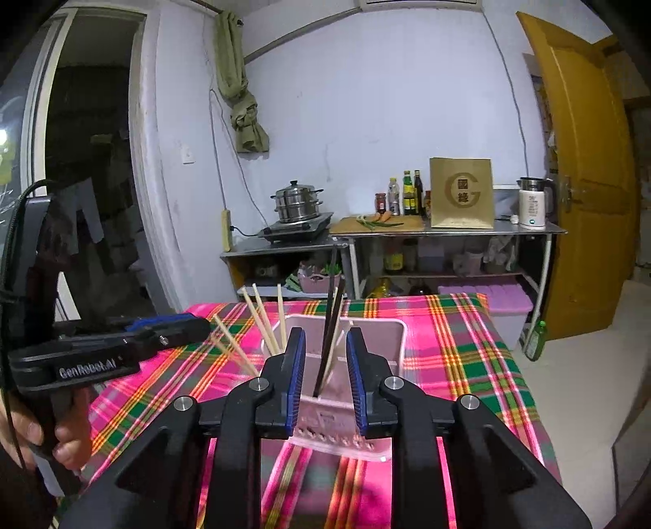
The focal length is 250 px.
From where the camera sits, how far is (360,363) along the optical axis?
9.4 centimetres

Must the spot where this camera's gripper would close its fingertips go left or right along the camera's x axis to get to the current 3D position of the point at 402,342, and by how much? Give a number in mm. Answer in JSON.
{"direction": "right", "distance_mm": 72}

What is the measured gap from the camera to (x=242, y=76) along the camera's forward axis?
3.848 ft

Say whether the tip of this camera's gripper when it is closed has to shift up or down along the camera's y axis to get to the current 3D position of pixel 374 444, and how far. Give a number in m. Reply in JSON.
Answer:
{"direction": "down", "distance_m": 0.147}

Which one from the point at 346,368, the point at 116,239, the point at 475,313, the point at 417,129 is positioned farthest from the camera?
the point at 116,239

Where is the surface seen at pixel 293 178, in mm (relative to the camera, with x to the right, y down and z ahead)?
(-199, -629, 1568)

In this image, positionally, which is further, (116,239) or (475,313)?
(116,239)

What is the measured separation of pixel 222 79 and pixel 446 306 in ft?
5.55

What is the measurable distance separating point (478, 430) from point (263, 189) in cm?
179.3

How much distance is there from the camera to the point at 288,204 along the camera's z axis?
1303mm

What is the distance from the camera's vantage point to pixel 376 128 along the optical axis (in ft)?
4.24

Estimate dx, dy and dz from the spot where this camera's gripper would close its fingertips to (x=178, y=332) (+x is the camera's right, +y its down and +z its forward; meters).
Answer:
(-0.096, 0.002, 0.011)

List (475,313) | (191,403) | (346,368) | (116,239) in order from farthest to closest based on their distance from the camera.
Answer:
(116,239) > (475,313) > (346,368) > (191,403)

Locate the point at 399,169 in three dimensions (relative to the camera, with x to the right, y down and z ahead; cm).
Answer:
(44.8, -61.1, 134.9)

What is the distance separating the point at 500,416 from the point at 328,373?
0.24m

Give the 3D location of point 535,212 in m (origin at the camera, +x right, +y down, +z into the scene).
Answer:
(0.949, -0.272, 0.799)

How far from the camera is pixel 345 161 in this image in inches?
56.33

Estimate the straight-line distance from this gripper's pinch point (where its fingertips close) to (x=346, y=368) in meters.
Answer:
0.13

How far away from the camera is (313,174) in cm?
152.3

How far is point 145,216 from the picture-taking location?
1.04 metres

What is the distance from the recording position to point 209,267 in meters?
1.28

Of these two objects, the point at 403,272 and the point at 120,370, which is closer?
the point at 120,370

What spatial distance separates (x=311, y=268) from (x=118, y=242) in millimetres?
2694

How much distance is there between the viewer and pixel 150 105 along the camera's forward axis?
2.649 ft

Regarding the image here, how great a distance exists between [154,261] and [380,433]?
1452mm

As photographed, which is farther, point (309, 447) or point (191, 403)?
point (309, 447)

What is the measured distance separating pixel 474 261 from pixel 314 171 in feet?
3.71
